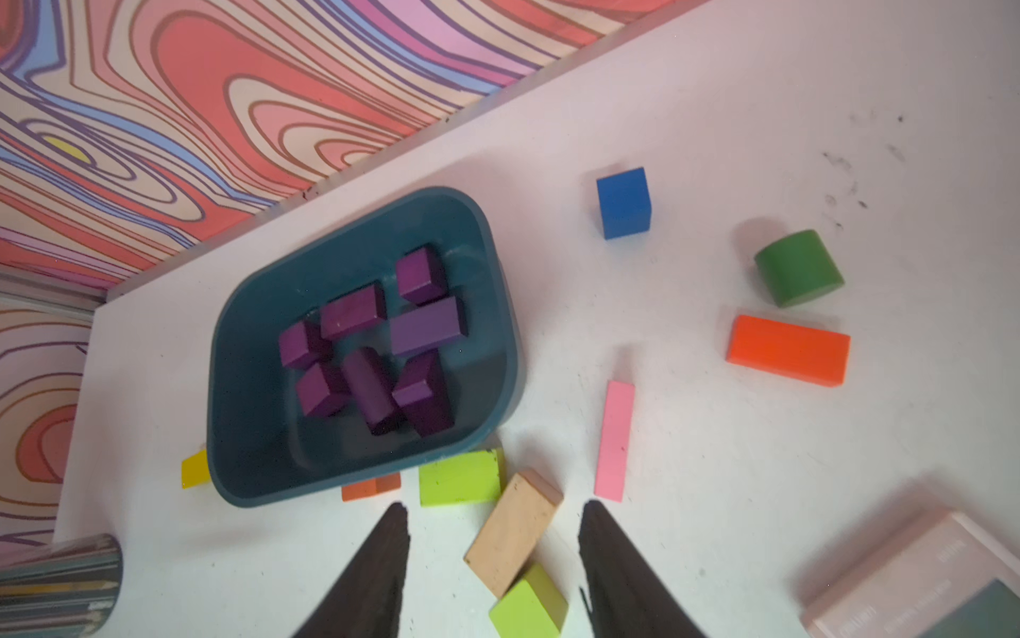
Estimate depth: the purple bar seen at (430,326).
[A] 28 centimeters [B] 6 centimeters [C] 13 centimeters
A

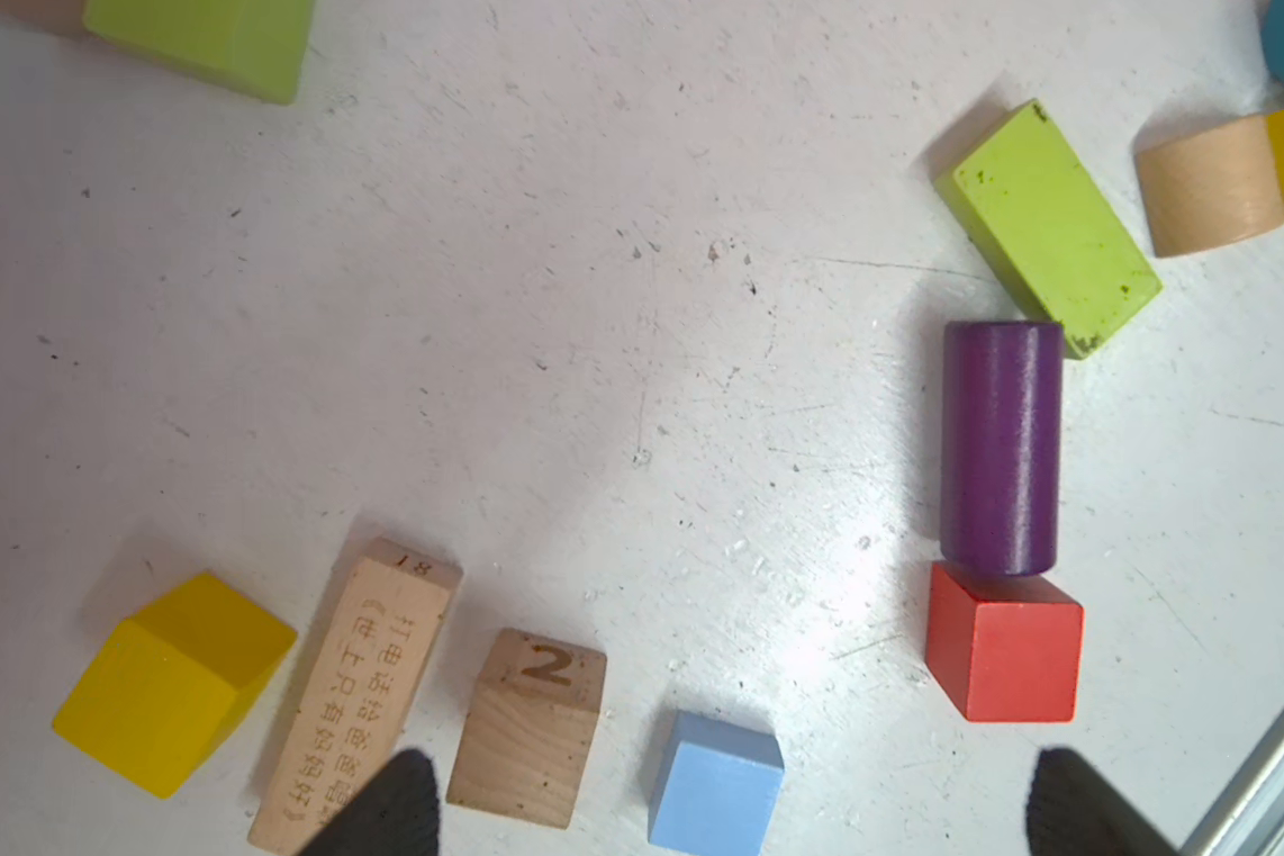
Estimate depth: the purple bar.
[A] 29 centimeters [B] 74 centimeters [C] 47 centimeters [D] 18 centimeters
D

